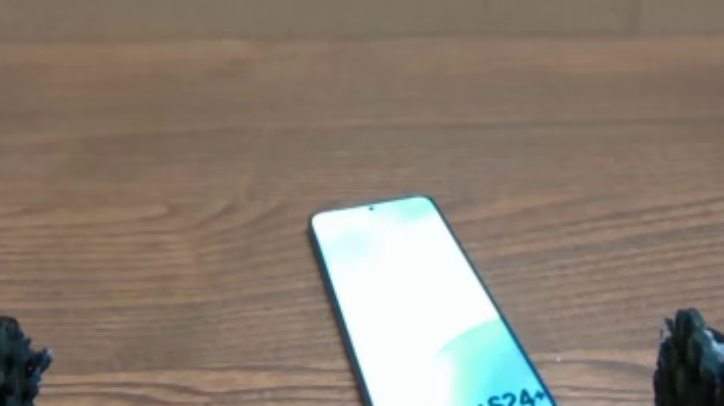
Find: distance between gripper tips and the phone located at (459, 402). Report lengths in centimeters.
19.9 cm.
